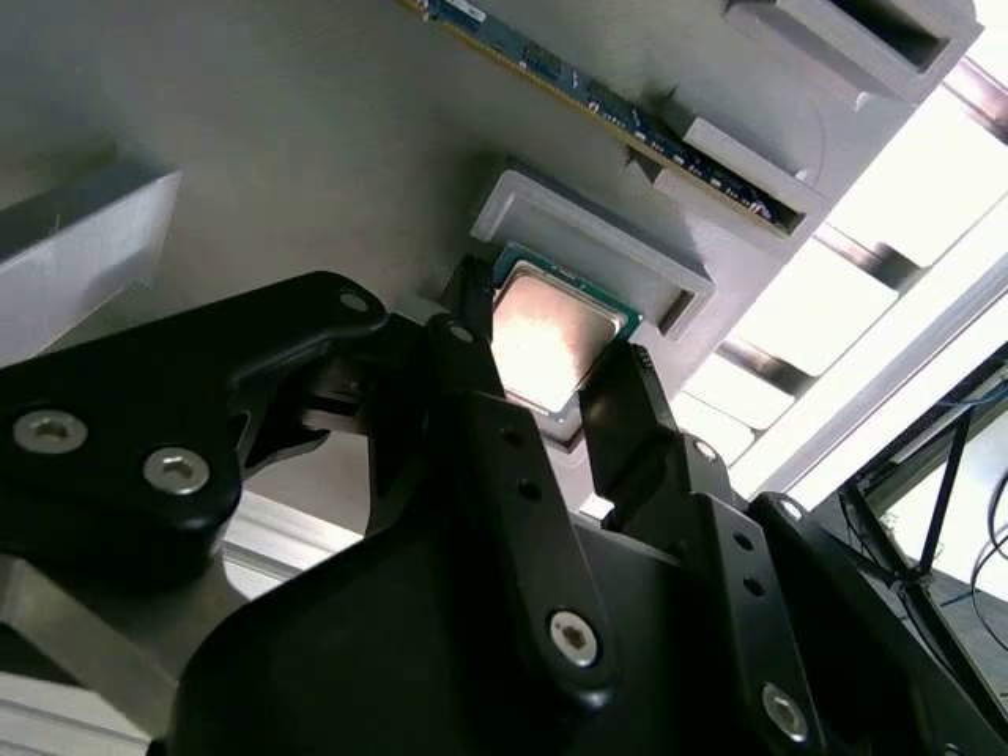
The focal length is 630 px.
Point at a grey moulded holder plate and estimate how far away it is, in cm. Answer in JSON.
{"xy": [533, 211], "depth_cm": 14.0}
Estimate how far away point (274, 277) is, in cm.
16.2
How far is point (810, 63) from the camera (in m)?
0.130
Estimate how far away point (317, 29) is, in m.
0.131
